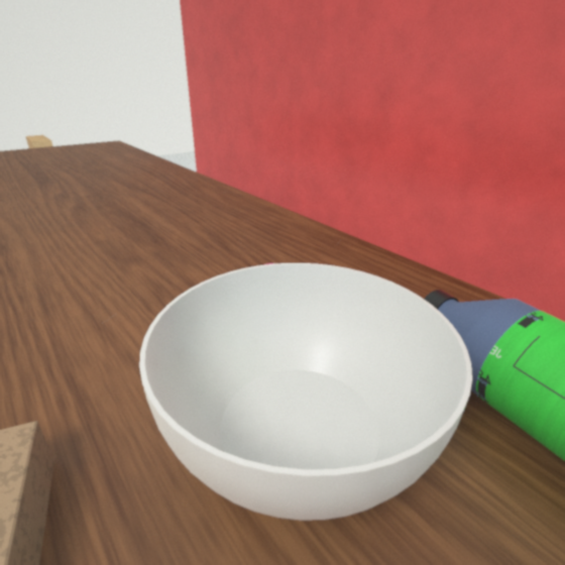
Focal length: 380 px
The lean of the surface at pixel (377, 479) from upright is 2 deg.
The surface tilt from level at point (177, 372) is 68 deg.
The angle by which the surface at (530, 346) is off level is 38 deg.
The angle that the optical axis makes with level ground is 29 deg.
